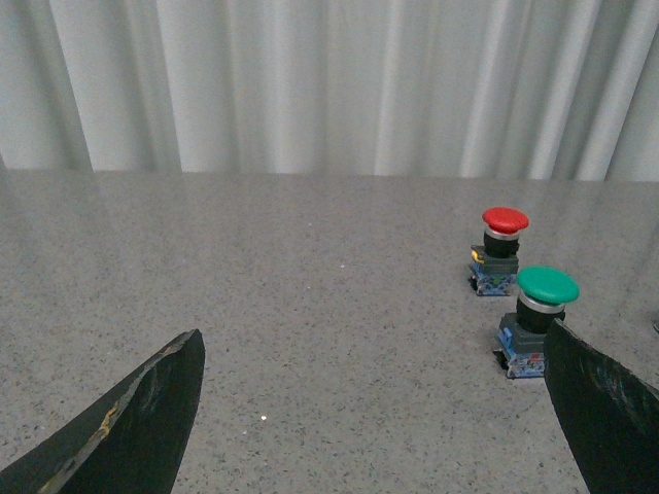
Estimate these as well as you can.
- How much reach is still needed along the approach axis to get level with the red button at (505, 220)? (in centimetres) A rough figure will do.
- 24cm.
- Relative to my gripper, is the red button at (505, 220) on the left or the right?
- Right.
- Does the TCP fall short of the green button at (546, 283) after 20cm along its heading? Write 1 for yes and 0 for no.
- 0
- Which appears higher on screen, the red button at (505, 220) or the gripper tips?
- The red button at (505, 220).
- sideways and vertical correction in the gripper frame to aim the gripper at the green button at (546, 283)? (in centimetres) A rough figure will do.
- Right by 13cm / down by 8cm.
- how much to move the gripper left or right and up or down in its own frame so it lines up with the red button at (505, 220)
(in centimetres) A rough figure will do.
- Right by 14cm / down by 8cm.
